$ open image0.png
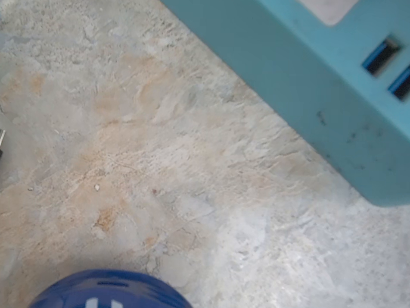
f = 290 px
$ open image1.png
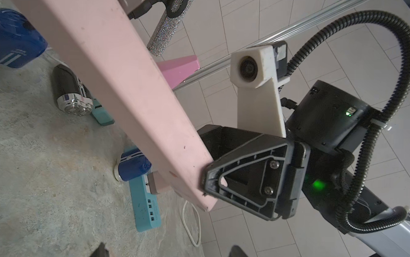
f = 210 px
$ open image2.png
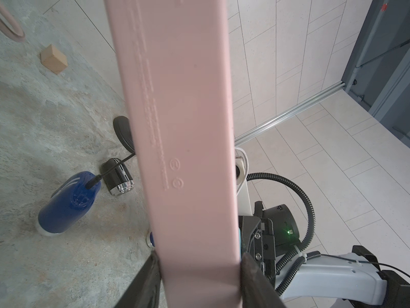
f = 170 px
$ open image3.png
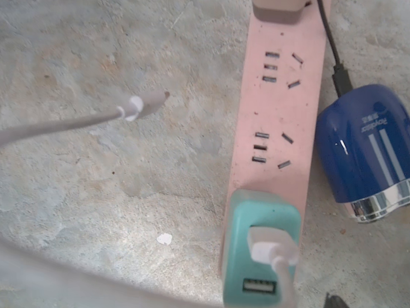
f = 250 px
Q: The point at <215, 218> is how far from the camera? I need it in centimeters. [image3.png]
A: 16.4 cm.
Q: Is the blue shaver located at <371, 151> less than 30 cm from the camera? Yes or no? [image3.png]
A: Yes.
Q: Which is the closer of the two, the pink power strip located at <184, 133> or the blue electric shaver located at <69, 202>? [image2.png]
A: The pink power strip.
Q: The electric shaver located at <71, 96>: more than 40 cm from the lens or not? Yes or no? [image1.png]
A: No.
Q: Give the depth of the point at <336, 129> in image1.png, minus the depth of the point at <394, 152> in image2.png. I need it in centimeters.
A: -51.2 cm.
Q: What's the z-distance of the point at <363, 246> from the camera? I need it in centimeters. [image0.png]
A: 12.2 cm.
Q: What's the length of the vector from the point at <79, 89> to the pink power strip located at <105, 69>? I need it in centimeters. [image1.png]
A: 24.4 cm.
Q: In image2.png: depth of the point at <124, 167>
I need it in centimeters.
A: 36.0 cm.
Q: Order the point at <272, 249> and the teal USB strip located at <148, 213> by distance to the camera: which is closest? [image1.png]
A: The teal USB strip located at <148, 213>.
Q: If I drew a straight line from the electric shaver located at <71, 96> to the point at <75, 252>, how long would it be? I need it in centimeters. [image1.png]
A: 19.2 cm.
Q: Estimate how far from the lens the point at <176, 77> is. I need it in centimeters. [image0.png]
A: 11.5 cm.
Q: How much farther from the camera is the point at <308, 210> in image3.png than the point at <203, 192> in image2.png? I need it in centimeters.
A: 8.6 cm.
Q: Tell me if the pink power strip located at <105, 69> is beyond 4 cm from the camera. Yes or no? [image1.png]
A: Yes.
